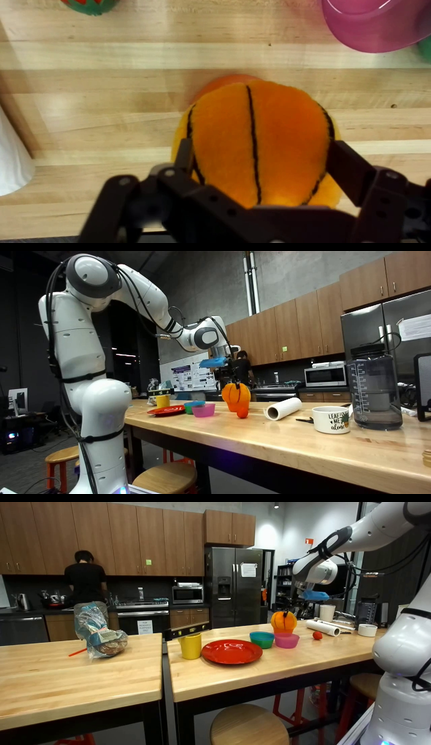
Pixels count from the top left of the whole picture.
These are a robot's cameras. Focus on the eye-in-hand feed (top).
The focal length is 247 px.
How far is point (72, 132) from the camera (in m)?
0.283
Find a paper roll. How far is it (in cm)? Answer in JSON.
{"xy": [13, 162], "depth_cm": 26.7}
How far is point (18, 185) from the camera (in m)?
0.277
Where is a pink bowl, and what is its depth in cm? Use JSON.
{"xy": [374, 27], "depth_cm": 21.7}
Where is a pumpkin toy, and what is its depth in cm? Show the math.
Pixel: (286, 142)
Edges: (173, 143), (329, 143)
Span in pixels = 329 - 173 = 156 px
Real span ≈ 10.4 cm
Distance from the camera = focal length * real span / span in pixels = 247 * 10.4 / 156 = 16.5 cm
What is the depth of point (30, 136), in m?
0.282
